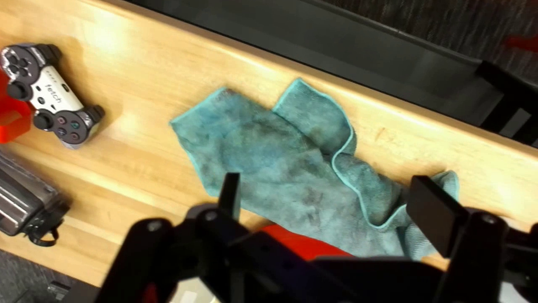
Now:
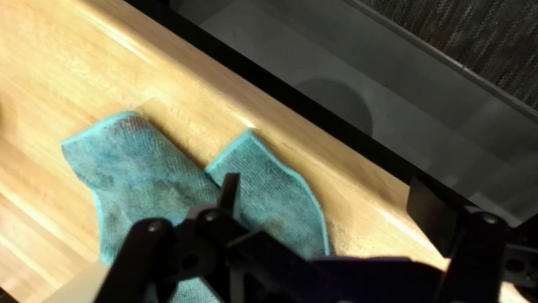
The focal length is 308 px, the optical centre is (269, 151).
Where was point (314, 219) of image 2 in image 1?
[339, 118]
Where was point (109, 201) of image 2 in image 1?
[202, 156]
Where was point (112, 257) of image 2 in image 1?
[215, 188]
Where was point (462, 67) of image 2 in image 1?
[397, 31]
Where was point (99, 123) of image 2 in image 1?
[207, 97]
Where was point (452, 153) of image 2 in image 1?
hidden
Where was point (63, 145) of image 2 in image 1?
[174, 122]
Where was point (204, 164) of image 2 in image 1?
[270, 108]
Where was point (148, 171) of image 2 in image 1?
[238, 119]
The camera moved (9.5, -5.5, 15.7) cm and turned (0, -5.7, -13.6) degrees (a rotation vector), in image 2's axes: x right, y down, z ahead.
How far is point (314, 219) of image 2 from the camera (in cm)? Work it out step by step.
Match in image 1: (339, 118)
Lens distortion: small
Without the rotation = (339, 118) rotated by (0, 5.7, 13.6) degrees = (378, 139)
Parallax in y = 139 - 219 = -80 px
Pixels from centre = 139 - 151 = -12 px
Depth = (focal length × move down - pixels from centre × move ahead) / parallax = (308 × (-5.5) - (-12) × 15.7) / (-80) = (-1694 - (-188.4)) / (-80) = -1505.6 / (-80) = 18.8 cm
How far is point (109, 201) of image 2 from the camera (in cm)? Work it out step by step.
Match in image 1: (202, 156)
Lens distortion: small
Without the rotation = (202, 156) rotated by (0, 5.7, 13.6) degrees = (234, 144)
Parallax in x = 234 - 109 = 125 px
Pixels from centre = 234 - 269 = -35 px
Depth = (focal length × move right - pixels from centre × move ahead) / parallax = (308 × 9.5 - (-35) × 15.7) / 125 = (2926 - (-549.5)) / 125 = 3475.5 / 125 = 27.8 cm
